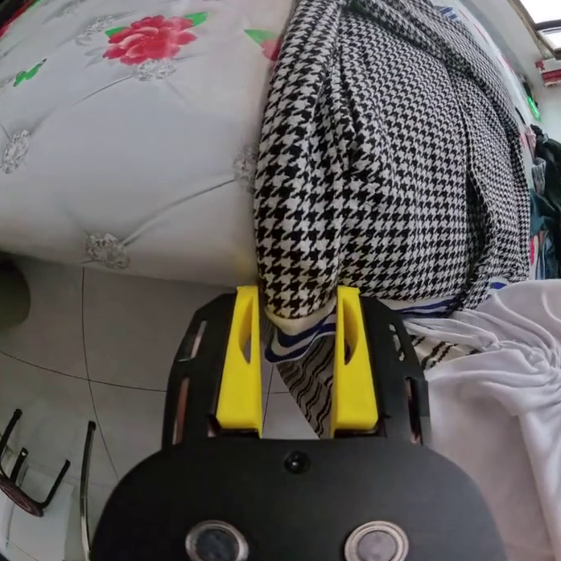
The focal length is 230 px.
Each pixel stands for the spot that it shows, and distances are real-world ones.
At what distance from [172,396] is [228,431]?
0.92 inches

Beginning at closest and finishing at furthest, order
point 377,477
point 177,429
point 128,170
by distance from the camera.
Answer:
point 377,477, point 177,429, point 128,170

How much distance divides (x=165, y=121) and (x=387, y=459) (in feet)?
0.60

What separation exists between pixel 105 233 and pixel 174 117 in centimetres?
8.0

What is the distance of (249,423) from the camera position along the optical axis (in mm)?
62

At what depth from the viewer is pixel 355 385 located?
2.72 inches

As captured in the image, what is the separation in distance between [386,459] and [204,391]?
5.9cm

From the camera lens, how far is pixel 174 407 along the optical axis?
65mm

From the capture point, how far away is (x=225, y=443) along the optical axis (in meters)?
0.05

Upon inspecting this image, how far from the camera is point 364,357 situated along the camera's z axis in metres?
0.08

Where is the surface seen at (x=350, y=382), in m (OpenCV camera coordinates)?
(0.023, 0.035, 0.070)

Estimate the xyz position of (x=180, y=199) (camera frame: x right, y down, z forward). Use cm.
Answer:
(-6.0, -4.9, 12.6)

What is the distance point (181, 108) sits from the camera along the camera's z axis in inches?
4.37

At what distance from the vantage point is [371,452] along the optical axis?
0.04 m

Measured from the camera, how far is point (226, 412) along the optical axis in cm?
6.4

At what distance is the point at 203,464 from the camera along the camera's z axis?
0.04m

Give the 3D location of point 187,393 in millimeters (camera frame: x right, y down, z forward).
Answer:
(-32, 38, 69)

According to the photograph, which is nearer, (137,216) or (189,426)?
(189,426)

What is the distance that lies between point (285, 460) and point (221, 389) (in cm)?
3.3

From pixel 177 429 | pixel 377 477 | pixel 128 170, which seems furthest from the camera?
pixel 128 170

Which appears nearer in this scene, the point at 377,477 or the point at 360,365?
the point at 377,477

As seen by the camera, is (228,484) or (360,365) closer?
(228,484)
